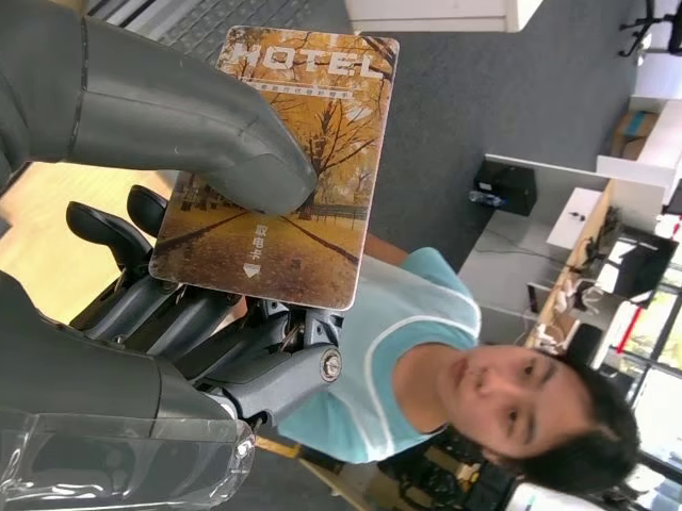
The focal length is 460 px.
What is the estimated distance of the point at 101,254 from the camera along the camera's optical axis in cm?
48.8

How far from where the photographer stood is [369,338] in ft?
2.487

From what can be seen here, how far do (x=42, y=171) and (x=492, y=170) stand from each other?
2675mm

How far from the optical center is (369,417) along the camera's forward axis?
28.59 inches

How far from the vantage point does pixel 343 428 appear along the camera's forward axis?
73.3 centimetres

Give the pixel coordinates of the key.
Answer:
(344, 128)

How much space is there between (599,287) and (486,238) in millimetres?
691

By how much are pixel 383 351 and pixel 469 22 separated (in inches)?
19.32

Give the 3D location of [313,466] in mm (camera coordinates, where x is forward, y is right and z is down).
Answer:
(2393, -147, 1115)

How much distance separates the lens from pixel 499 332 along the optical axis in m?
2.378

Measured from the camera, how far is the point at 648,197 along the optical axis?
244.6 cm

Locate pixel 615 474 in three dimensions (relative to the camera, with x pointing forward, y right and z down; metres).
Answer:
(0.544, 0.311, 0.250)

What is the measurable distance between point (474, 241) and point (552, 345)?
0.859m

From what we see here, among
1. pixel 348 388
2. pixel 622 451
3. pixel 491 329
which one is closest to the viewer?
pixel 622 451

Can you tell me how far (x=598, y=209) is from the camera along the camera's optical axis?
2.437 meters

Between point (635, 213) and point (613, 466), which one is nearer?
point (613, 466)

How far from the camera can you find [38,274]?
17.36 inches
